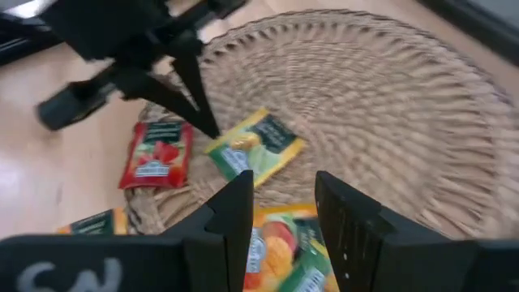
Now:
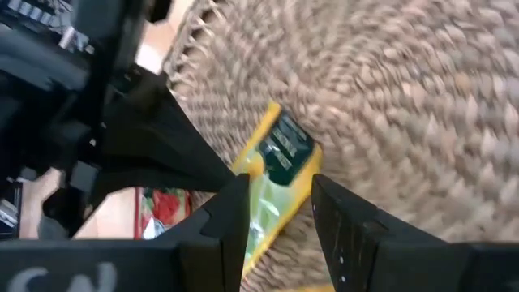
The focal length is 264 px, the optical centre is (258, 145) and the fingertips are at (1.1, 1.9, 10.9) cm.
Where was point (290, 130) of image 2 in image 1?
[278, 129]
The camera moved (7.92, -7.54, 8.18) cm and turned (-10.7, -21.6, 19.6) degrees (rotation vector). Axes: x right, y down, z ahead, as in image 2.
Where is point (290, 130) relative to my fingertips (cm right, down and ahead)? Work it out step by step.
Match in image 1: (278, 129)
Lens distortion: small
Without the rotation = (278, 129) rotated by (10.7, 21.6, -19.6) degrees = (370, 49)
Disparity in y = 49 − 130 = -81 px
Pixels from centre = 49 − 145 = -96 px
Depth = (focal length × move down − pixels from centre × move ahead) ÷ disparity = (264 × (-7.54) − (-96) × 8.18) ÷ (-81) = (-1990.56 − (-785.28)) ÷ (-81) = -1205.28 ÷ (-81) = 14.9 cm
Right of the camera = (x − centre x) × depth ÷ focal length = (290 − 258) × 14.9 ÷ 264 = 1.8 cm
Down from the camera = (y − centre y) × depth ÷ focal length = (130 − 145) × 14.9 ÷ 264 = -0.8 cm
From the fingertips = (right, down, depth) − fingertips = (1.8, -0.8, 14.9) − (1.1, 1.9, 10.9) = (0.7, -2.7, 4.0) cm
Between the fingers? no
